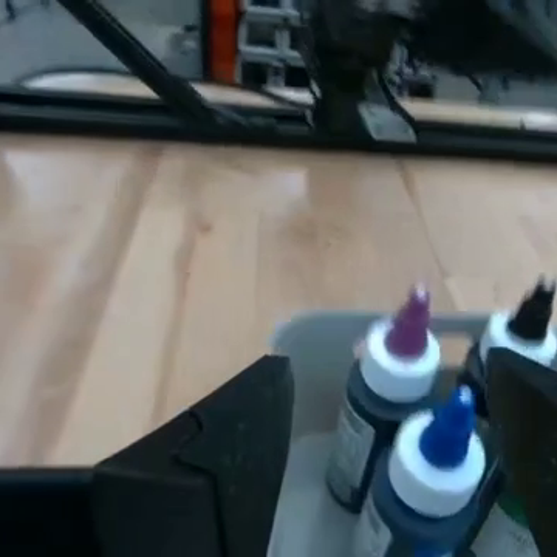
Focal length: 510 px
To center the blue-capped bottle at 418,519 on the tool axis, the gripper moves 0.012 metres right and 0.065 metres down.
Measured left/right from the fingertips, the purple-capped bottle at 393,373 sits 0.007 metres right.
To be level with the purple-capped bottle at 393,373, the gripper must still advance 0.056 metres.
